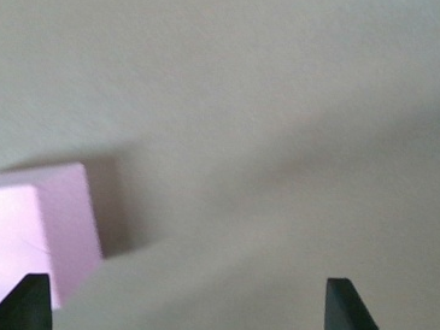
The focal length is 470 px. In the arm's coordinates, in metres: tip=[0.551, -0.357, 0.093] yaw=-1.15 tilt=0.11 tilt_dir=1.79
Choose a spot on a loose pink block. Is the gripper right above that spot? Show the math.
Loose pink block: at (7, 237)
Spot straight below the gripper: (219, 224)
Offset right in the picture: about -0.091 m
Offset up in the picture: about 0.009 m (measured parallel to the ground, though from here the point appears below the landing spot)
Picture right, in the arm's axes = (cos(yaw), sin(yaw)) = (cos(-1.15), sin(-1.15)) = (0.408, -0.913)
Picture up, in the arm's axes = (-sin(yaw), cos(yaw)) = (0.913, 0.408)
Move = offset right * picture right + offset up * picture up = -0.091 * (0.408, -0.913) + 0.009 * (0.913, 0.408) = (-0.029, 0.087) m
New position = tip + move = (0.551, -0.357) + (-0.029, 0.087) = (0.522, -0.270) m
Length of the move = sqrt((-0.029)^2 + 0.087^2) = 0.092 m
Lined up (within 0.02 m)? 0.092 >= 0.02, so no
